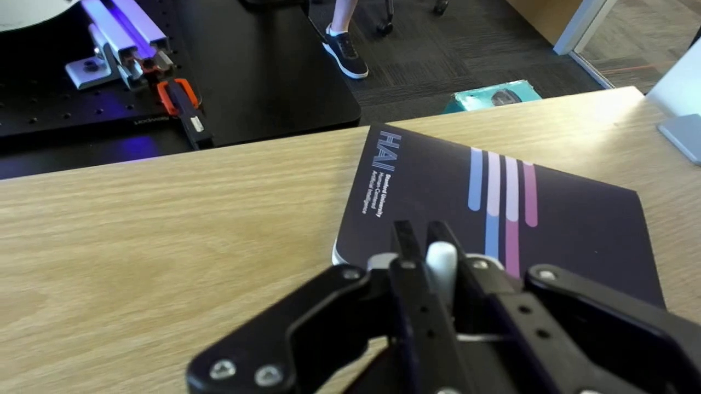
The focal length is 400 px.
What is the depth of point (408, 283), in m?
0.115
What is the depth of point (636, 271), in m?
0.267
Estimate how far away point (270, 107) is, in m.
0.411
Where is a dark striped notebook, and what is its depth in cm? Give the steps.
Location: (532, 215)
Edges: (350, 193), (647, 232)
Span in the image = √((647 − 350)² + (232 − 193)²) = 300 px
True span ≈ 21.5 cm
Depth = focal length × true span / span in the image = 400 × 21.5 / 300 = 28.7 cm
